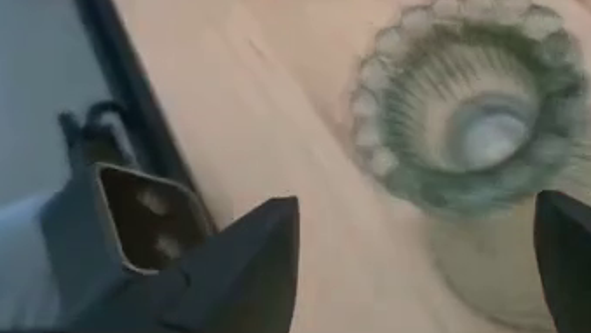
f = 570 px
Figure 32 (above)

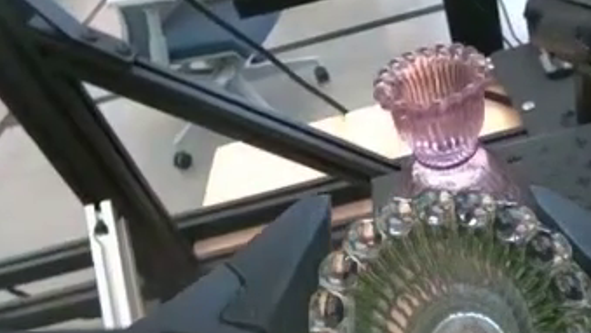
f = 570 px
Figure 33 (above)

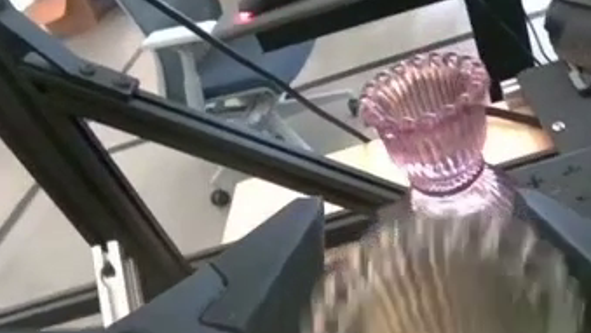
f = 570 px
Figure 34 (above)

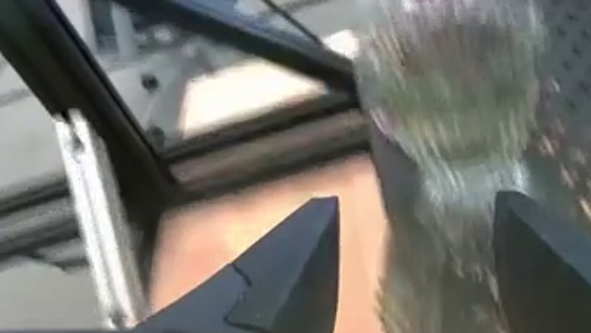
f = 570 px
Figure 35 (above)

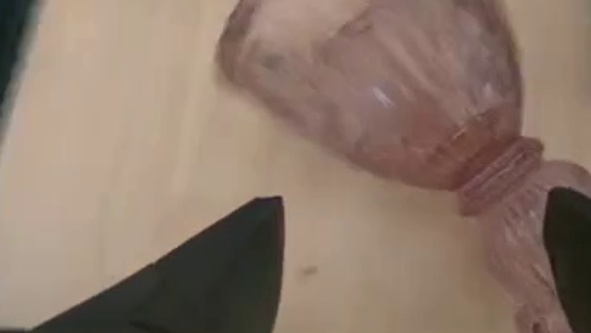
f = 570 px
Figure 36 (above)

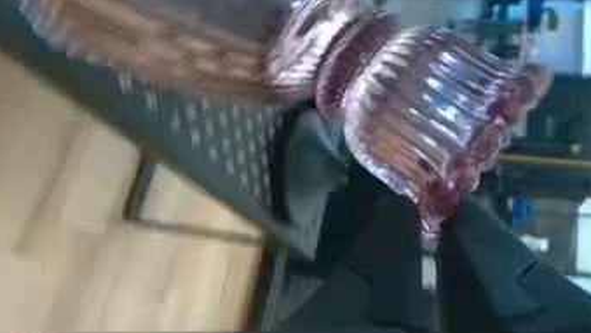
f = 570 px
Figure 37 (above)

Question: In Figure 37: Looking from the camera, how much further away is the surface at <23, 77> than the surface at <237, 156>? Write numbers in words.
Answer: Five centimetres.

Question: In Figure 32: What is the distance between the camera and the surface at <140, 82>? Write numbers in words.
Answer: Twenty-seven centimetres.

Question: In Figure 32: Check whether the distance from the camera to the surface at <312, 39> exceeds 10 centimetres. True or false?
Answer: True.

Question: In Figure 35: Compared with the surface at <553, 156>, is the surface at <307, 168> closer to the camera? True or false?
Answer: False.

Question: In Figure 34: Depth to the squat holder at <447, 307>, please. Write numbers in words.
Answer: Eight centimetres.

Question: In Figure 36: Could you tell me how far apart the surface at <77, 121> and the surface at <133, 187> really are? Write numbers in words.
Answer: Three centimetres.

